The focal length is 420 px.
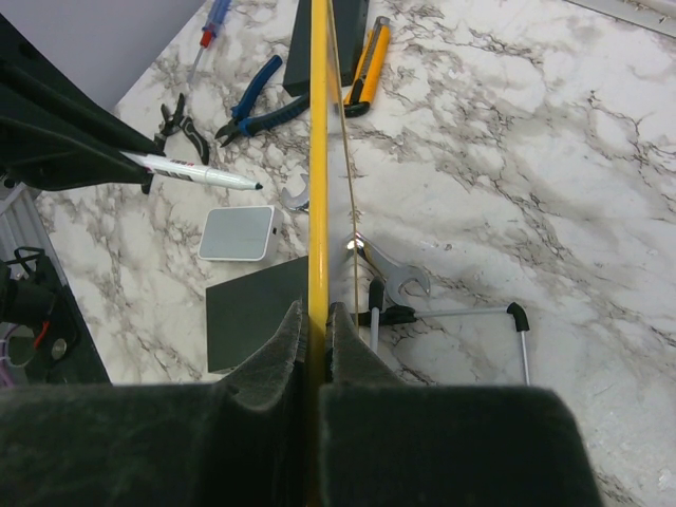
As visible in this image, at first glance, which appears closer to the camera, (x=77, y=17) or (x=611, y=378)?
(x=611, y=378)

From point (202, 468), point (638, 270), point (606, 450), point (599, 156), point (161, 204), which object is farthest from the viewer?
point (161, 204)

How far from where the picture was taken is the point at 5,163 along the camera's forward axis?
0.231m

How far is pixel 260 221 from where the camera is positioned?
1.618 ft

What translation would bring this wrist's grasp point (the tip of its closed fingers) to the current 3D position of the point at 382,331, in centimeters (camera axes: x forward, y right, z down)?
(26.4, 4.7, 5.5)

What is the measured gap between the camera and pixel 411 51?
1.664 ft

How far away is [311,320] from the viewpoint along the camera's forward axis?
0.121 meters

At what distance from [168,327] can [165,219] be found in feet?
0.537

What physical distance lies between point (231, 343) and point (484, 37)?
0.449m

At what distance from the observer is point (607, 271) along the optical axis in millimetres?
349

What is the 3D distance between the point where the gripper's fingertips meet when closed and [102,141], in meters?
0.168

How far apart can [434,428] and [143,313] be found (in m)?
0.596

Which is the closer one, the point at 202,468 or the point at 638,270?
the point at 202,468

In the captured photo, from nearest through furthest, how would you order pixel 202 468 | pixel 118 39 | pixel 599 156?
pixel 202 468 → pixel 599 156 → pixel 118 39

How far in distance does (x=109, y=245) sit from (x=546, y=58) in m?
0.635

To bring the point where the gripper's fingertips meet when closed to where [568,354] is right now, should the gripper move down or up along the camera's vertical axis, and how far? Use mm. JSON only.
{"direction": "down", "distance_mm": 62}

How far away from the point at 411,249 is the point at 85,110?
30.4 cm

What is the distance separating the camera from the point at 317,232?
5.35 inches

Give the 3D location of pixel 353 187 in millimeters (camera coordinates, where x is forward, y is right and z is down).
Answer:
(480, 14, -80)

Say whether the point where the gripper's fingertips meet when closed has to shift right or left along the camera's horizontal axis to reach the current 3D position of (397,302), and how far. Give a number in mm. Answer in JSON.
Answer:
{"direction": "right", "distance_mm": 62}

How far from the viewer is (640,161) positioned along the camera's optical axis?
1.197 feet

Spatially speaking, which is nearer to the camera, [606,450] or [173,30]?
[606,450]

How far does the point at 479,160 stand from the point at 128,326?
49.3 centimetres

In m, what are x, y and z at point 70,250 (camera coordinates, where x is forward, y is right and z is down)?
(0.668, -0.442, -0.009)

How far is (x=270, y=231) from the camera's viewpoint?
48.6 centimetres

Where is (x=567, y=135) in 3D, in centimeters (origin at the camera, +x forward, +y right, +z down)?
(39.8, 21.9, -11.7)

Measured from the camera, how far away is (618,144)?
1.236ft
